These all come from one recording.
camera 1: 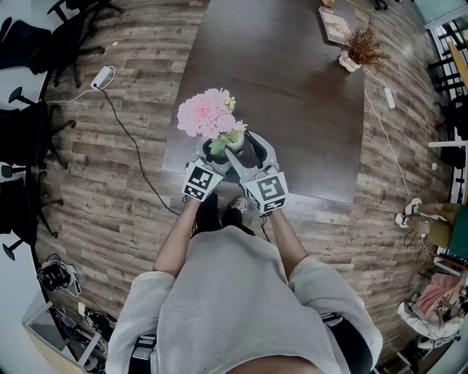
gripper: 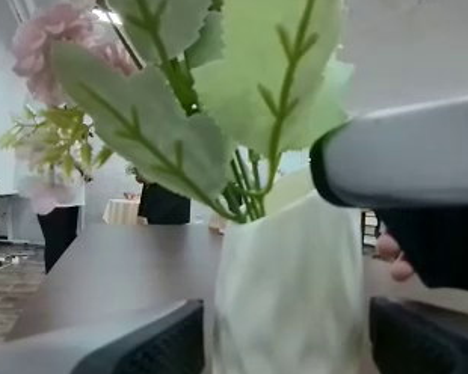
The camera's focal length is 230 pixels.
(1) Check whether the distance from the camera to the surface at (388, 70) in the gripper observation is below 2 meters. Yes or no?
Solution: no
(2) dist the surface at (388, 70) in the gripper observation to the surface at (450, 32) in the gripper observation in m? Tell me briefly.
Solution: Around 1.29 meters, point to point.
